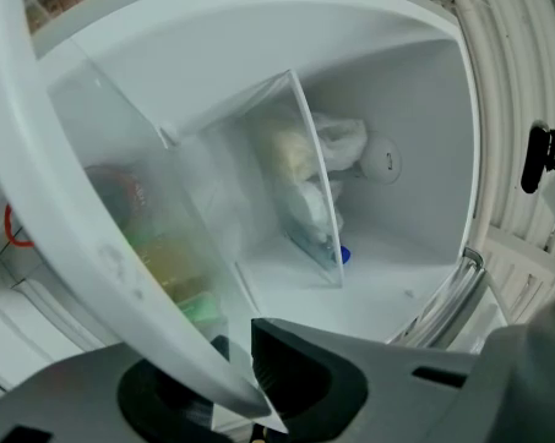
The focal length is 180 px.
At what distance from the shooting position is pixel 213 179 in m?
0.482

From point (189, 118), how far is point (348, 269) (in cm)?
45.2

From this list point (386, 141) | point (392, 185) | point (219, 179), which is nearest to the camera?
point (386, 141)

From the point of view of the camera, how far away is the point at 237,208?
53.8 centimetres

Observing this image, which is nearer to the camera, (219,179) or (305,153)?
(305,153)

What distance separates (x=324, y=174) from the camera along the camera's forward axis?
0.287 metres

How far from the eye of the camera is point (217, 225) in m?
0.524

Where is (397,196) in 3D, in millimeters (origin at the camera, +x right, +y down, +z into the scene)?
(287, -61, 419)

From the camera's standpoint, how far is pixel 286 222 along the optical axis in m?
0.584

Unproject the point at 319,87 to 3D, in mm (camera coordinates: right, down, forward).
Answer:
(114, -330, 412)

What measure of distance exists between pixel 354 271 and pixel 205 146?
1.591 feet

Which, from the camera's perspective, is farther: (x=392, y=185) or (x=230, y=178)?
(x=230, y=178)

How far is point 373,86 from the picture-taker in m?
0.321

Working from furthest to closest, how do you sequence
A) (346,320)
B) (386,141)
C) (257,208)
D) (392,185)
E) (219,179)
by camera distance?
(257,208) → (219,179) → (392,185) → (386,141) → (346,320)

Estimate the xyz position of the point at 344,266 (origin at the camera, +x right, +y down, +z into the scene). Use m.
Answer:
(0.167, 0.107, 0.446)

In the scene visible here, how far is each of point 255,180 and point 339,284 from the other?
1.177 ft

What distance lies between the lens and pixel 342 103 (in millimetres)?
402

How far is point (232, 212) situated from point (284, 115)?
298 mm

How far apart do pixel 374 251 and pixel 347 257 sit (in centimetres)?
8.2

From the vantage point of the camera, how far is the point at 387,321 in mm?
302

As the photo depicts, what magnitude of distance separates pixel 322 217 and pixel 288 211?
137 millimetres

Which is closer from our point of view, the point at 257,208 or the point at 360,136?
the point at 360,136

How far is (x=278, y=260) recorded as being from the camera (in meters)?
0.538
